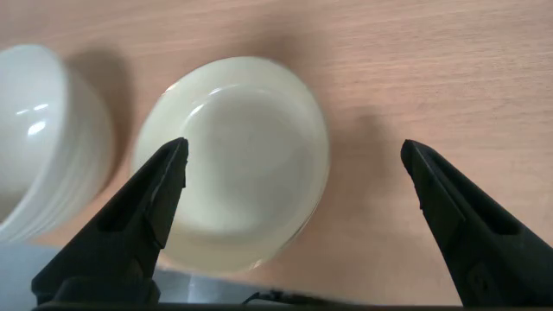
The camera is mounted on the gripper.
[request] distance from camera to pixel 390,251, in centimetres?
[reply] It's about 16.0 cm away.
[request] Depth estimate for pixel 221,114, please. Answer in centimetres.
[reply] About 20.9 cm.
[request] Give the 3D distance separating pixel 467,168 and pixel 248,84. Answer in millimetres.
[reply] 149 mm
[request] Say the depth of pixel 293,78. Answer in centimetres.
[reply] Roughly 19.2 cm.
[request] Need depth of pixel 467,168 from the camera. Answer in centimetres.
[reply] 16.4 cm, roughly.
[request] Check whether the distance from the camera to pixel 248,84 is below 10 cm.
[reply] No.
